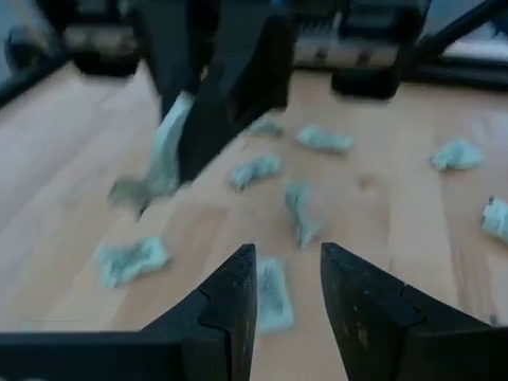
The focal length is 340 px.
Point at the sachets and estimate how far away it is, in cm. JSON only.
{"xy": [130, 259], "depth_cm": 27.4}
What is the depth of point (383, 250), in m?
0.276
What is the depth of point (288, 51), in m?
0.152
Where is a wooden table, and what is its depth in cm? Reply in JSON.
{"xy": [10, 213], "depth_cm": 31.5}
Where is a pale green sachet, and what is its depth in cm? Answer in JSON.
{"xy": [169, 143], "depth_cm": 12.8}
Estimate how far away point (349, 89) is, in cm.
18.4
